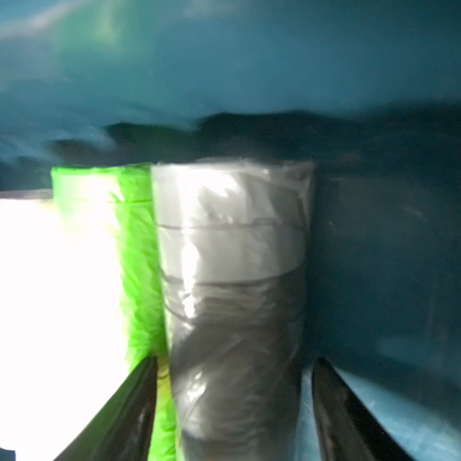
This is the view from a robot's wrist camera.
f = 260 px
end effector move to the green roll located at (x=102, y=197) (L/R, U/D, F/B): Left 1.6 in, up 2.4 in, forward 0.4 in
